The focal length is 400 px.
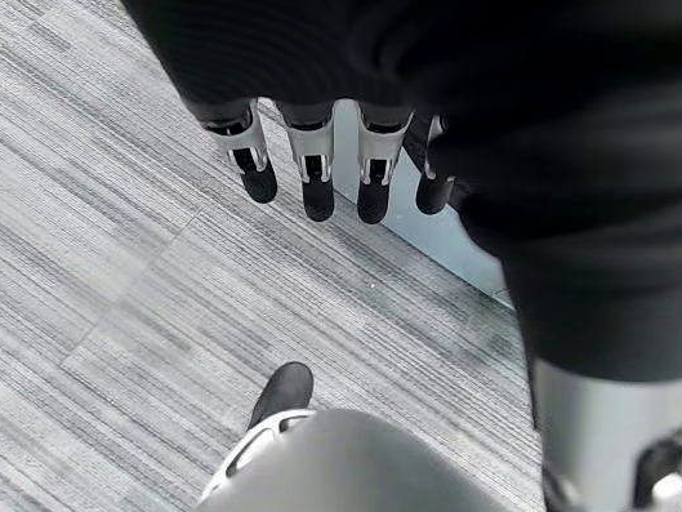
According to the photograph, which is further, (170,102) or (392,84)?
(170,102)

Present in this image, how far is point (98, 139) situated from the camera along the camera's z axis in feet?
2.088

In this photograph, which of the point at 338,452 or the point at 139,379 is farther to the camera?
the point at 139,379

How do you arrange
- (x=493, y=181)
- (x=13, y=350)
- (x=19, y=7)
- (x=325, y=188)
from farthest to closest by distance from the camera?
(x=19, y=7) → (x=13, y=350) → (x=325, y=188) → (x=493, y=181)

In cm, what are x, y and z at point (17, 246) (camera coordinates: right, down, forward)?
(-44.8, -1.2, 58.0)

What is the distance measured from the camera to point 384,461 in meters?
0.190

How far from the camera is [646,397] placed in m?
0.065

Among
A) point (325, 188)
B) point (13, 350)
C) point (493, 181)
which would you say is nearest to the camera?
point (493, 181)

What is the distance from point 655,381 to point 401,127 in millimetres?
103

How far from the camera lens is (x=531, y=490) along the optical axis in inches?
22.46

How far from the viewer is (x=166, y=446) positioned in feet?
1.753

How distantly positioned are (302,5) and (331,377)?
55.9cm

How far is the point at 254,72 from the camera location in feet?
0.282

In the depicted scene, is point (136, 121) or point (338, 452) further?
point (136, 121)

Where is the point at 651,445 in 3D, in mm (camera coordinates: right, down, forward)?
(54, 33, 68)

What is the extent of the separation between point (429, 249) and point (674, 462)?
1.915 ft

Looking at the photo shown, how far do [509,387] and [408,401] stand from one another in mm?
165

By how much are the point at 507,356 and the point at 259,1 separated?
65.2 cm

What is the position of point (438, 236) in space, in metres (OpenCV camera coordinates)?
(0.151, -0.030, 0.617)

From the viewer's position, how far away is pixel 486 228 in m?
0.071

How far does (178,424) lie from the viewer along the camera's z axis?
1.781 feet

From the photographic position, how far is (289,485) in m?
0.188

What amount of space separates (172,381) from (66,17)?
0.614m
